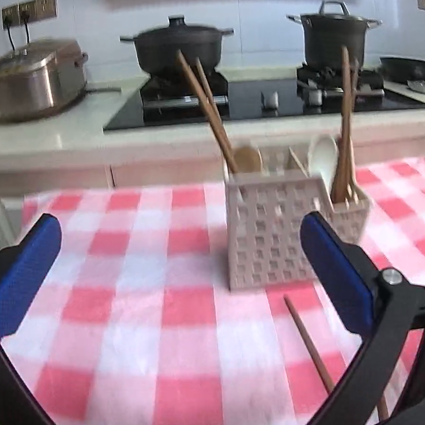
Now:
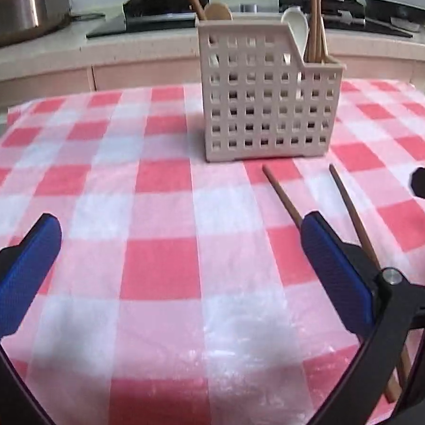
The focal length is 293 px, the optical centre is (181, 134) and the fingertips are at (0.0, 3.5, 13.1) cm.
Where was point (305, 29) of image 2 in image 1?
[334, 155]
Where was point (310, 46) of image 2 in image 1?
[339, 178]
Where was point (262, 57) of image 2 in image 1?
[291, 205]
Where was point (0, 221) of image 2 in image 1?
[30, 345]
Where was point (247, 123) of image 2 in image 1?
[271, 260]
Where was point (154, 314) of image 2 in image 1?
out of view
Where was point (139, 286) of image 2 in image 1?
[168, 419]
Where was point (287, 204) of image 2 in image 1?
[306, 339]
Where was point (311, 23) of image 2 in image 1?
[341, 147]
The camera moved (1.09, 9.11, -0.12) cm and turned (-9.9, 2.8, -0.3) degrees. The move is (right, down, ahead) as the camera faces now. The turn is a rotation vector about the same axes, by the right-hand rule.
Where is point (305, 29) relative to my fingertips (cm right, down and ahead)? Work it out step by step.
In image 1: (334, 155)
Lens distortion: too large to triangulate
Estimated depth ≈ 29.4 cm
Right of the camera ≈ 14.1 cm
Down from the camera ≈ -11.8 cm
Offset = (right, down, depth) − fingertips = (14.1, -11.8, 29.4) − (0.0, 3.5, 13.1) = (14.1, -15.3, 16.3) cm
Would closing now pinch that exact spot? no
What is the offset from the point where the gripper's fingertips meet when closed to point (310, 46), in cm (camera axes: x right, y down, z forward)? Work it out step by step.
In image 1: (339, 178)
Lens distortion: too large to triangulate
Estimated depth ≈ 29.0 cm
Right of the camera ≈ 14.3 cm
Down from the camera ≈ -9.7 cm
Offset = (right, down, depth) − fingertips = (14.3, -9.7, 29.0) − (0.0, 3.5, 13.1) = (14.3, -13.2, 15.9) cm
Would closing now pinch that exact spot? no
